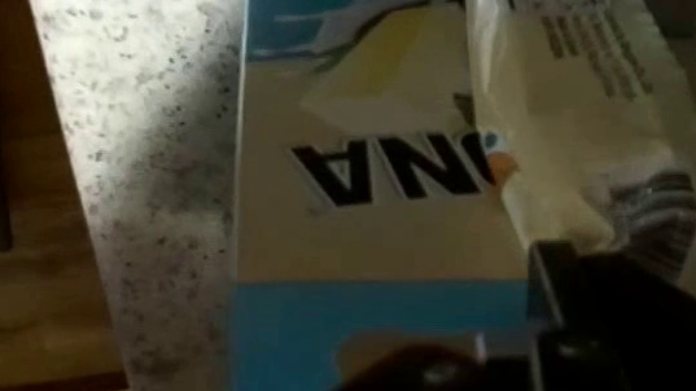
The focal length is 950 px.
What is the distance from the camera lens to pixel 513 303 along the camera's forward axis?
0.186 m

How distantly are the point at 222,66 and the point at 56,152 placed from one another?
103.3cm

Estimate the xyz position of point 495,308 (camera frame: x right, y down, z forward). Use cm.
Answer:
(2.9, 2.2, 18.5)

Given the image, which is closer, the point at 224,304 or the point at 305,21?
the point at 305,21

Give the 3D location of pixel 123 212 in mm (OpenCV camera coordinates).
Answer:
(-92, 7, 400)

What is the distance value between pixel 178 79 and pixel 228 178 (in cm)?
4.7

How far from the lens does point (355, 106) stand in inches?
9.95

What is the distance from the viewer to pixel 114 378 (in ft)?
4.866

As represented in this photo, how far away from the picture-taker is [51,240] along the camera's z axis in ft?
4.613

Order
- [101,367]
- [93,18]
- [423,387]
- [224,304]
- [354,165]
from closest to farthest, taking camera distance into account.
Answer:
[423,387]
[354,165]
[93,18]
[224,304]
[101,367]

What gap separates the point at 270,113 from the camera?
0.252 meters

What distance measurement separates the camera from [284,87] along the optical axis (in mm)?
264

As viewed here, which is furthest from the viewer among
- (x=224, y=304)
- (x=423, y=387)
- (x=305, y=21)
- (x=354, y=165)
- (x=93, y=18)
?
(x=224, y=304)

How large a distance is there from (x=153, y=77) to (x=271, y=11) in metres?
0.084

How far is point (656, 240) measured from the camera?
0.571ft

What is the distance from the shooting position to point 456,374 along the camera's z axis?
0.120 m

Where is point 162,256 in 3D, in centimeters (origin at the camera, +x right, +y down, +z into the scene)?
(-7.9, 2.6, 41.1)

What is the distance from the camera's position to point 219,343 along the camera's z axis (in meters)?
0.434

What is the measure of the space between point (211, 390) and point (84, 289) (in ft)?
3.455

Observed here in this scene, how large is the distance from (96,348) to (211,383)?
3.630 feet

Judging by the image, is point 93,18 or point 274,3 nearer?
point 274,3

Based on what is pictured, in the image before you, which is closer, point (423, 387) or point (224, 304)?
point (423, 387)

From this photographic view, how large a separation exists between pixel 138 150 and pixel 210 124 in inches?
1.22
